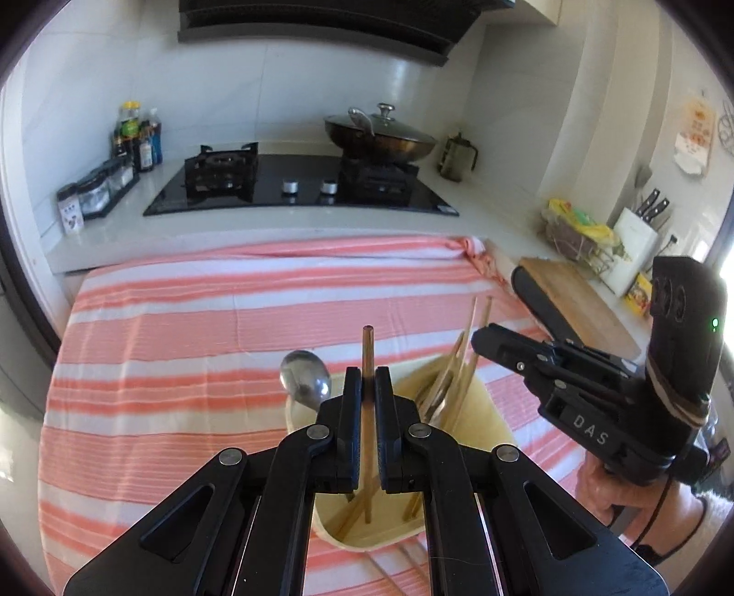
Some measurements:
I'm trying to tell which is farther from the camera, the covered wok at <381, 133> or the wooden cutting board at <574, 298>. the covered wok
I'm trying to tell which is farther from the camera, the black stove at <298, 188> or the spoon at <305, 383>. the black stove
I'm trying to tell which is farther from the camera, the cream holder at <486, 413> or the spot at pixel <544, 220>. the spot at pixel <544, 220>
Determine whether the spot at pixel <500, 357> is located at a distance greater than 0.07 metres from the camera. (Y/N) Y
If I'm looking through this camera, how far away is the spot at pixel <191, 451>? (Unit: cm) 22.9 centimetres
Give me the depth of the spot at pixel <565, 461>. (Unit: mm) 287 millimetres
